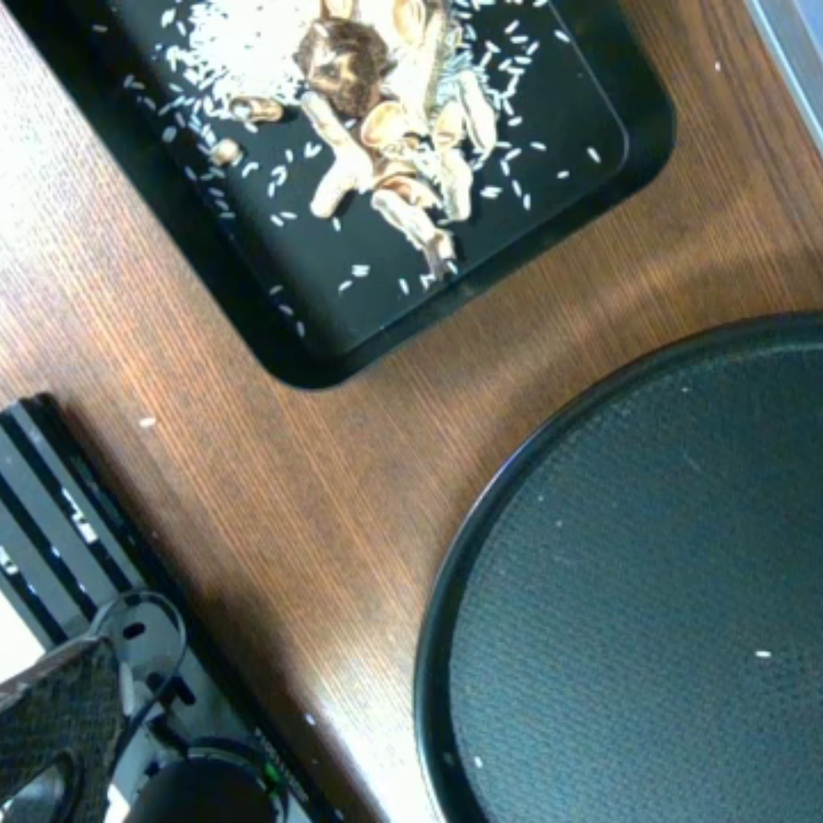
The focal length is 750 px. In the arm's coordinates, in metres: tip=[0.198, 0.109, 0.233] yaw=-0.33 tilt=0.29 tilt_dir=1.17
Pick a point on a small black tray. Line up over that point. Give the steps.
Small black tray: pixel (318, 328)
Spot straight below the gripper: (477, 395)
Error right in the image ≈ -0.070 m
Error up in the image ≈ 0.030 m
Image right, in the arm's axes = (cos(yaw), sin(yaw)) = (cos(-0.33), sin(-0.33)) = (0.946, -0.324)
Image up, in the arm's axes = (-sin(yaw), cos(yaw)) = (0.324, 0.946)
Move = error right * image right + error up * image up = -0.070 * (0.946, -0.324) + 0.030 * (0.324, 0.946) = (-0.057, 0.051) m
New position = tip + move = (0.198, 0.109) + (-0.057, 0.051) = (0.141, 0.160) m
Distance to move = sqrt((-0.057)^2 + 0.051^2) = 0.076 m
Lined up before the move (within 0.02 m)? 0.076 >= 0.02, so no
